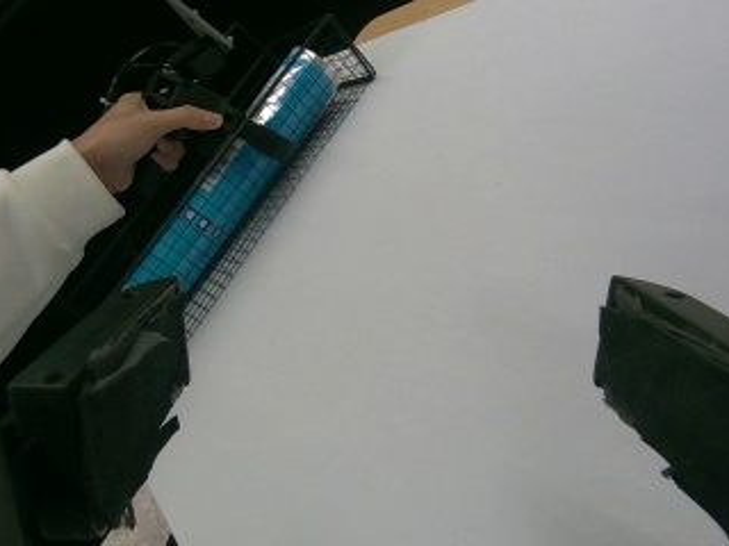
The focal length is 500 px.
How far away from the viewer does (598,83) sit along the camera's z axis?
29.4 centimetres

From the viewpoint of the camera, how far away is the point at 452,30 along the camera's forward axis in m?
0.457

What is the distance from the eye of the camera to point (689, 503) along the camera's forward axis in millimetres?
159

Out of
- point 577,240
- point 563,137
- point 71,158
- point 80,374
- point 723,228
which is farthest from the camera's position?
point 71,158

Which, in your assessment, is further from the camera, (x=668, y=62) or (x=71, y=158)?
(x=71, y=158)

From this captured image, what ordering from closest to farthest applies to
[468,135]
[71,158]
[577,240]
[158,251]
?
[577,240] → [468,135] → [71,158] → [158,251]

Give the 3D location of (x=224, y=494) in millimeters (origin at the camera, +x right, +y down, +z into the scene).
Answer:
(-84, 133, 294)

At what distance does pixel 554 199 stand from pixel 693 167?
62 mm

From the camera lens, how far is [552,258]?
24.5 cm

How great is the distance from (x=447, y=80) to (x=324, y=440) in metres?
0.301

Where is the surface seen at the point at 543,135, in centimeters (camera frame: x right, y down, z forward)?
(10.6, -8.2, 29.8)

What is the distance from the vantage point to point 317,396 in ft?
0.962

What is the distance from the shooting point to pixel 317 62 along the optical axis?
495mm

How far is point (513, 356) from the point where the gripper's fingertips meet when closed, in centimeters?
13.5

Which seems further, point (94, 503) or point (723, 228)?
point (723, 228)

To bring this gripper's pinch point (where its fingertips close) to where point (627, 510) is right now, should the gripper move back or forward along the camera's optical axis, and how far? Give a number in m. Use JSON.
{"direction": "forward", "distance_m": 0.055}

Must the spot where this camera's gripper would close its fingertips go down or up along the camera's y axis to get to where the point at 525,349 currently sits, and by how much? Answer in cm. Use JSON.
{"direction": "down", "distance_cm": 2.8}

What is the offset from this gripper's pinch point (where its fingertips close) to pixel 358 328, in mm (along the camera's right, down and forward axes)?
(-9, 28, 192)

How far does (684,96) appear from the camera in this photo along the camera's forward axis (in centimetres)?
24.9

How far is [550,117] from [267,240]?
0.253m

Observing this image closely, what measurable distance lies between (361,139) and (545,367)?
0.291m

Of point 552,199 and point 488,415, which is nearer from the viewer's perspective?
point 488,415

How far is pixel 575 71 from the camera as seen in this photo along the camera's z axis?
0.313 meters

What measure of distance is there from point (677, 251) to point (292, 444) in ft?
0.706

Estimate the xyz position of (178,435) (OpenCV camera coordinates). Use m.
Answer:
(-0.136, 0.120, 0.358)

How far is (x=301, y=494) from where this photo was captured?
0.846 feet

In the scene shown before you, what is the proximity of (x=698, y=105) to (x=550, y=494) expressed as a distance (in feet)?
0.638
